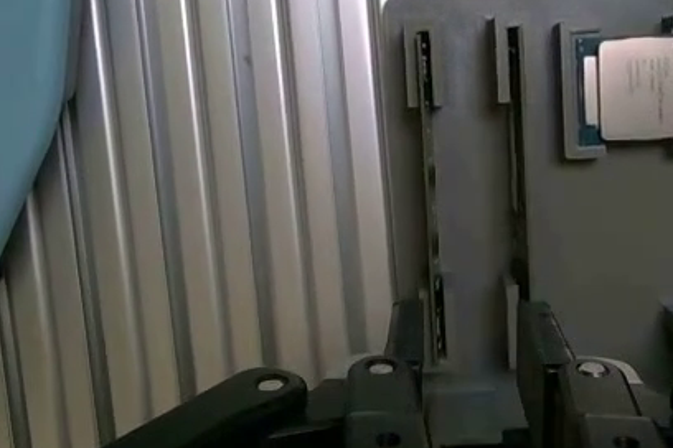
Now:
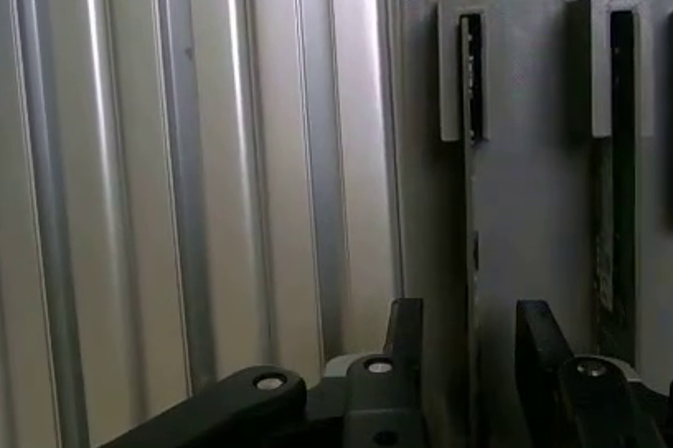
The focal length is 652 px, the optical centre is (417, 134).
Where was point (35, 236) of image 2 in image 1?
[152, 179]
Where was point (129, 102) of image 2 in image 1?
[211, 92]
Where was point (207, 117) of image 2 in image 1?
[261, 100]
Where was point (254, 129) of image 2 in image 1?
[292, 106]
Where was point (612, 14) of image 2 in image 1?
[508, 29]
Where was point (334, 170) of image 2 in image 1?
[343, 131]
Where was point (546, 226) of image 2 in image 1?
[479, 162]
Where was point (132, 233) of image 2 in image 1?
[215, 175]
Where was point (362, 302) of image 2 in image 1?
[364, 216]
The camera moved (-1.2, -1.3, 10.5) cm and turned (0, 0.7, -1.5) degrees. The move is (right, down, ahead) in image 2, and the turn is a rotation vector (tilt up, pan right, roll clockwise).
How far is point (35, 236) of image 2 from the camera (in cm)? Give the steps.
Match in image 1: (152, 179)
Lens distortion: small
Without the rotation = (152, 179) rotated by (0, -0.7, 1.5) degrees = (142, 172)
Disparity in x = 142 − 35 = 107 px
Pixels from centre = 142 − 417 = -275 px
Depth = (focal length × move right − pixels from centre × move ahead) ÷ disparity = (652 × (-1.2) − (-275) × 10.5) ÷ 107 = (-782.4 − (-2887.5)) ÷ 107 = 2105.1 ÷ 107 = 19.7 cm
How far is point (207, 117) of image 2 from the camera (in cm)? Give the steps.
Match in image 1: (261, 100)
Lens distortion: small
Without the rotation = (261, 100) rotated by (0, -0.7, 1.5) degrees = (254, 96)
Disparity in x = 254 − 207 = 47 px
Pixels from centre = 254 − 417 = -163 px
Depth = (focal length × move right − pixels from centre × move ahead) ÷ disparity = (652 × (-1.2) − (-163) × 10.5) ÷ 47 = (-782.4 − (-1711.5)) ÷ 47 = 929.1 ÷ 47 = 19.8 cm
